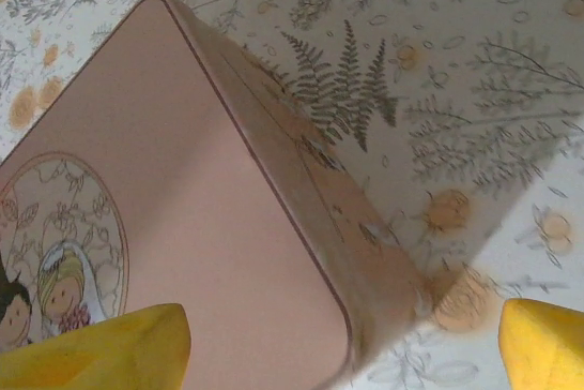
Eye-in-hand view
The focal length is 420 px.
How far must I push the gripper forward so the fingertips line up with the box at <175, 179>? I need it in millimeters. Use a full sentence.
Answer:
Along the tool axis, the box at <175, 179> sits beyond the tool tip by 68 mm.
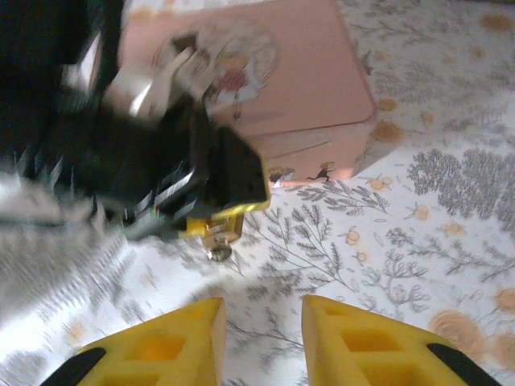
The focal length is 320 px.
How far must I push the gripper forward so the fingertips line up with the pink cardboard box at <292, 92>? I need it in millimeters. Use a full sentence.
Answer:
Along the tool axis, the pink cardboard box at <292, 92> sits beyond the tool tip by 199 mm.
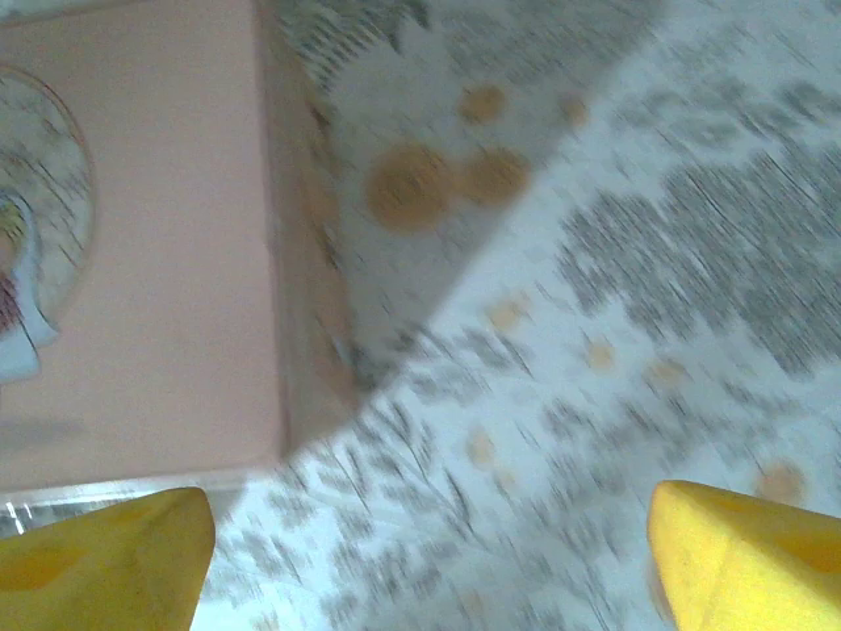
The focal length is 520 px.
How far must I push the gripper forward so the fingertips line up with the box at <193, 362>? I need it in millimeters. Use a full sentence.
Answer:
Along the tool axis, the box at <193, 362> sits beyond the tool tip by 77 mm.
